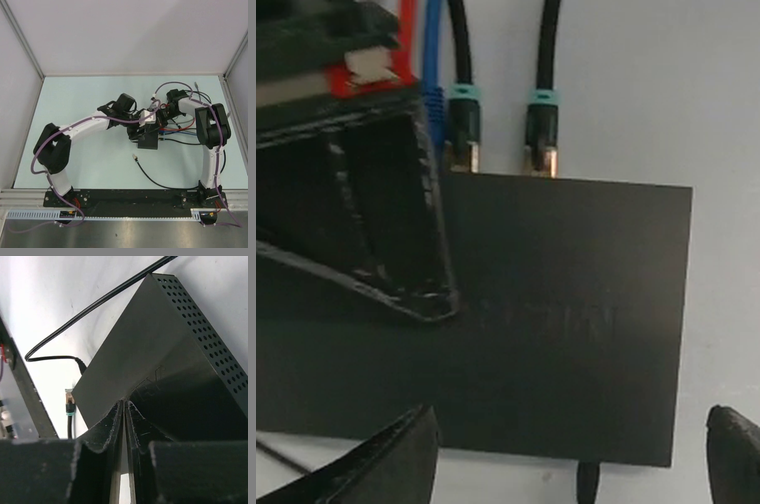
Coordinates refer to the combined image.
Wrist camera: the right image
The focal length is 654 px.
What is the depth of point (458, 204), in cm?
23.9
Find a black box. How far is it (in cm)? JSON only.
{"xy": [538, 329], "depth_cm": 23.6}
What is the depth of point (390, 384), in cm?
23.9
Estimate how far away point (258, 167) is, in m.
0.18
